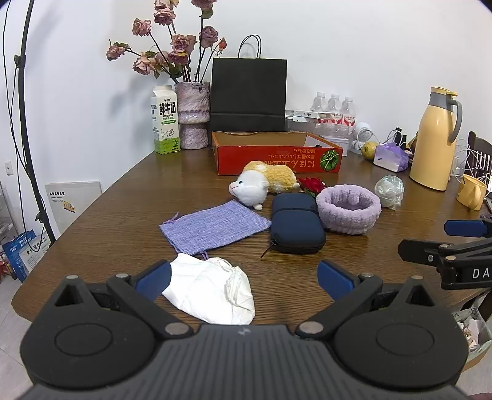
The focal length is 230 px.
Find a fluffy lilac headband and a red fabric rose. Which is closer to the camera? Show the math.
Fluffy lilac headband: pixel (347, 209), depth ~ 31.4 cm
Red fabric rose: pixel (311, 186), depth ~ 37.5 cm
Comparison: 31.4 < 37.5
Closer to the camera: fluffy lilac headband
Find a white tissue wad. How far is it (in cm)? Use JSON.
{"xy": [212, 290], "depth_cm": 20.9}
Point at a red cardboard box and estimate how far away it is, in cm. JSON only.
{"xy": [303, 152], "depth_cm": 53.3}
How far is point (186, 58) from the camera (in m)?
0.57
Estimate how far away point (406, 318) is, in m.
0.05
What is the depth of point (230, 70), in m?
0.67
